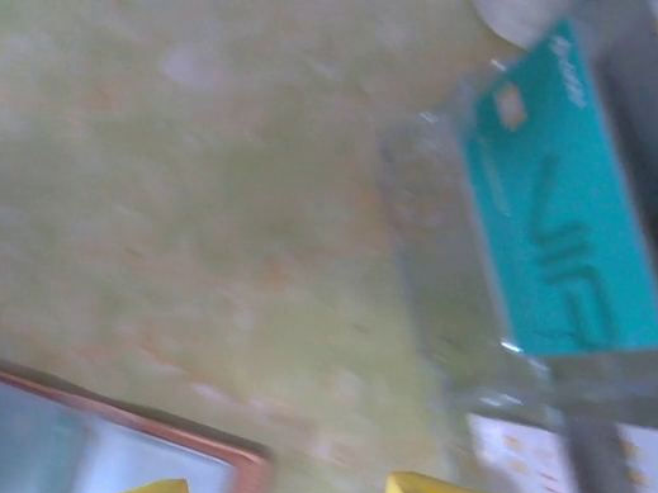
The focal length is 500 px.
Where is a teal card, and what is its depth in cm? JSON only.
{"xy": [576, 288], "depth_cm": 13.5}
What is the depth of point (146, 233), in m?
0.224
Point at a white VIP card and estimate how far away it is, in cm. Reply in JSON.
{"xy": [525, 463], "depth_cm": 15.3}
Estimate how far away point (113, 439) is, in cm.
21.5
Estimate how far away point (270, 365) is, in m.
0.208
